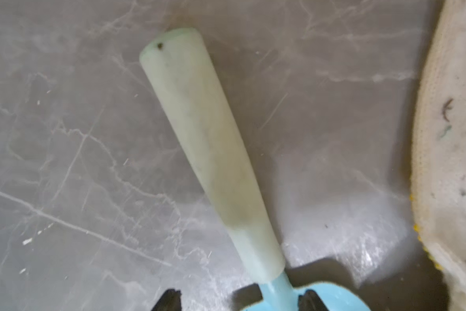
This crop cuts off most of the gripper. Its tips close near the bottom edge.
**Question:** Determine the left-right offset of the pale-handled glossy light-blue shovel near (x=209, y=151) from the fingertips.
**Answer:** Maybe 1.1 centimetres to the left.

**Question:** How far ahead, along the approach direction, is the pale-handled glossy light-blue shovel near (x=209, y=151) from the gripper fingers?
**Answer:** Around 3.2 centimetres to go.

